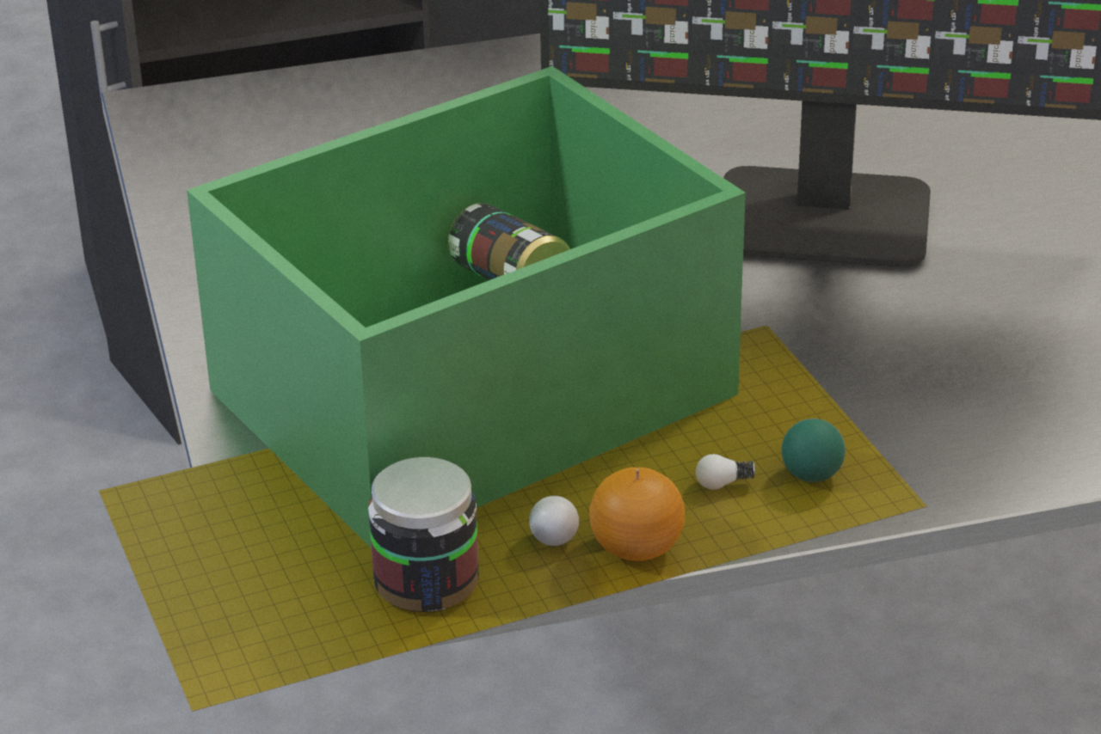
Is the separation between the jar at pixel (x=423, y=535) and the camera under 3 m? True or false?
True

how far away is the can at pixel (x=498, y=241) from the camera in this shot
2.28 m

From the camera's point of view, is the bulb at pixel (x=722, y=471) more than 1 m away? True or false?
True

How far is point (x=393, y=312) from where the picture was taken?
2.37 m

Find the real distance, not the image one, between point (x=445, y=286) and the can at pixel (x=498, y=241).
0.13 m

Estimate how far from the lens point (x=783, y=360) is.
2.33 m

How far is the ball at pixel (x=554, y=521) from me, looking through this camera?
2.07 m

